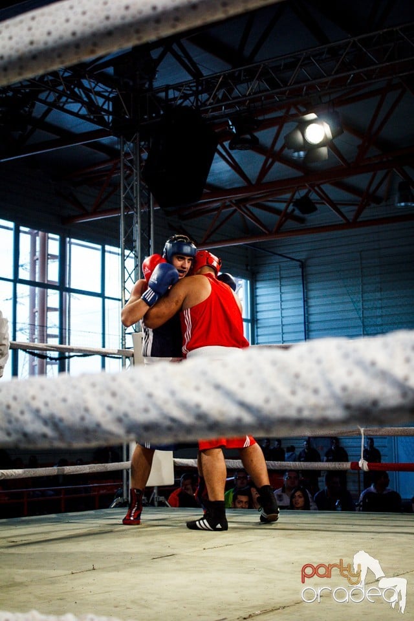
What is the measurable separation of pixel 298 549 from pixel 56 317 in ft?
32.6

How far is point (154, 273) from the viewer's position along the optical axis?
9.11 ft

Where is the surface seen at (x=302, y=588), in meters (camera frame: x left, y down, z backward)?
(-0.22, 0.65, -1.59)

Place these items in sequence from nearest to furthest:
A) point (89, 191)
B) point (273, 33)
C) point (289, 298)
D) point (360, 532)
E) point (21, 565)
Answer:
1. point (21, 565)
2. point (360, 532)
3. point (273, 33)
4. point (89, 191)
5. point (289, 298)

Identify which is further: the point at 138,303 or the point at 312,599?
the point at 138,303

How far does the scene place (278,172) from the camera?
42.5ft

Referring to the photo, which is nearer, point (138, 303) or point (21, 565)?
point (21, 565)

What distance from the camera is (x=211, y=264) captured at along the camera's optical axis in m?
3.26

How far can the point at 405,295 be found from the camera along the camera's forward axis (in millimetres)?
14203

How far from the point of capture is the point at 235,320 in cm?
304

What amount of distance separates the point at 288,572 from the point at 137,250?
17.7 ft

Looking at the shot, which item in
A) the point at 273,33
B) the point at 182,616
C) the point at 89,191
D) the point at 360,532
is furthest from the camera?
the point at 89,191

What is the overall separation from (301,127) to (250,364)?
8.43 m

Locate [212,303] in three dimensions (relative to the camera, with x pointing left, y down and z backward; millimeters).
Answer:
(-24, -32, -2990)

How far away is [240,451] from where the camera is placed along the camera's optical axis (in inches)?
119

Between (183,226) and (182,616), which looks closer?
(182,616)

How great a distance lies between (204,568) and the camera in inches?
75.8

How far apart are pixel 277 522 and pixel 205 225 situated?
12.1m

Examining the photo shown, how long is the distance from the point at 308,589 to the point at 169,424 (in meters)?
1.23

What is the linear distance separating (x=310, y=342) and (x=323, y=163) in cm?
1276

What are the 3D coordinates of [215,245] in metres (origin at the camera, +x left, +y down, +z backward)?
(-0.17, -1.27, -13.46)

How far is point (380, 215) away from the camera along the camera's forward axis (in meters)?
14.3

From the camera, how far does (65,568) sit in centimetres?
197
